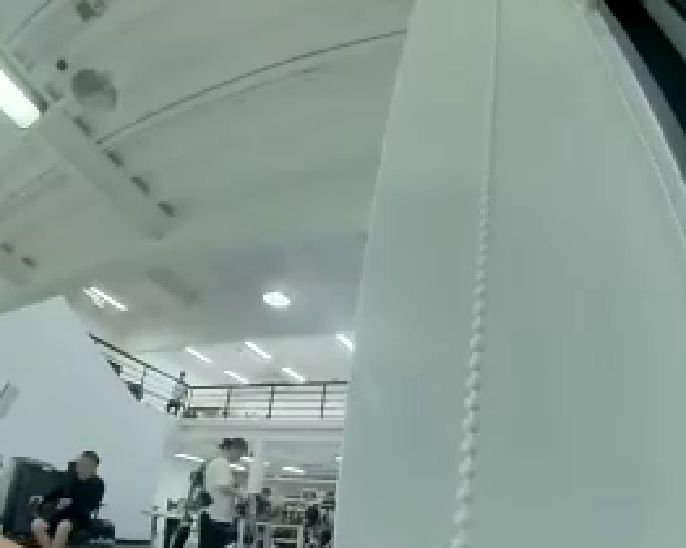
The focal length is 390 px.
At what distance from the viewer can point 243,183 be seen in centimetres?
212.8

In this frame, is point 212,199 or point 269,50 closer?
point 269,50

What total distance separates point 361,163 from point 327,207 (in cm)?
27.1

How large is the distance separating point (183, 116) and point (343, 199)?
818mm

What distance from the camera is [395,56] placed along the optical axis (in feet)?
4.72

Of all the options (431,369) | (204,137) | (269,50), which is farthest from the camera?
(204,137)

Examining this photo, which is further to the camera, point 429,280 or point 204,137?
point 204,137

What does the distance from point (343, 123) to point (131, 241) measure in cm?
151.1

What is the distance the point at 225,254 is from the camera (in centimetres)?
232.3

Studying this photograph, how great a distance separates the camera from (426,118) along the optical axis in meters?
0.37

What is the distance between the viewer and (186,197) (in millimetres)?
2286

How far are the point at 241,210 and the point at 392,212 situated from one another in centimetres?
201.6

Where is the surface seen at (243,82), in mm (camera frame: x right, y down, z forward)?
(-420, -777, 1646)

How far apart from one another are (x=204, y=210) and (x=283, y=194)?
0.52m

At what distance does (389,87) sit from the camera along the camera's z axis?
1548mm

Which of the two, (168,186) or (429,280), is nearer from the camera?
(429,280)

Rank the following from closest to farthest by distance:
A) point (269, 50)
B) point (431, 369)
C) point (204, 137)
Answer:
point (431, 369) → point (269, 50) → point (204, 137)

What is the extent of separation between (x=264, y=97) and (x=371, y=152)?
1.664 ft

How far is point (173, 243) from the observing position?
2318mm

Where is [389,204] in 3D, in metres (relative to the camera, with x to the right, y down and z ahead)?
(0.036, -0.055, 0.320)

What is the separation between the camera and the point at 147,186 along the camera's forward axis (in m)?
2.26

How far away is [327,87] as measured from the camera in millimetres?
1603

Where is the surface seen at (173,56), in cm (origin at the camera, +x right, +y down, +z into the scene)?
(-70.0, -87.4, 157.9)
